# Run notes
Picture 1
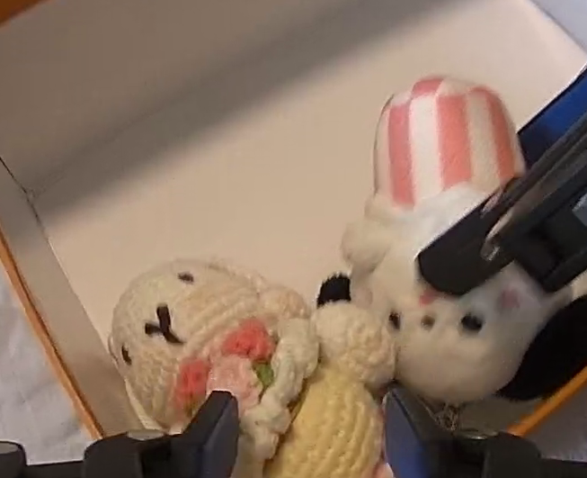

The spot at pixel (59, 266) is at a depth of 10.7 inches.
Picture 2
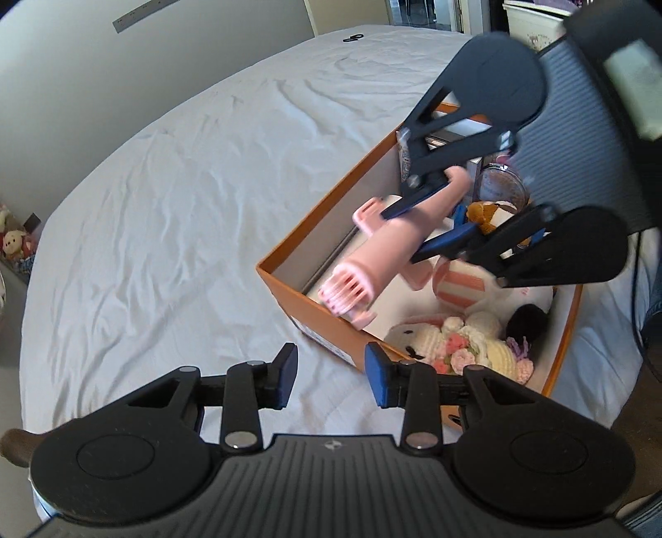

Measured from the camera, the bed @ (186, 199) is 20.2 inches away.
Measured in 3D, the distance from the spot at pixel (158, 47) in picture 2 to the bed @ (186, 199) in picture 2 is 65.4 inches.
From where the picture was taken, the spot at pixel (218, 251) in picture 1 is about 11.4 inches away.
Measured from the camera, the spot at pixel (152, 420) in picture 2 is 2.3 inches away.
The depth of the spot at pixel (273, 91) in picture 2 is 29.3 inches.
